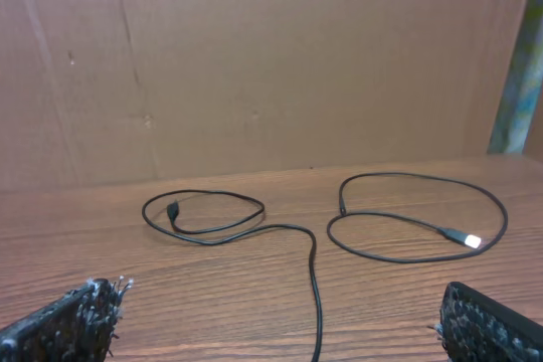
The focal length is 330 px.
Which way should the end effector shift to line up with the small plug at (471, 240), left or right? Answer: right
How far must the jaws travel forward to reach the level of the small plug at (471, 240)? (Unit: mm) Roughly is fine. Number only. Answer: 268
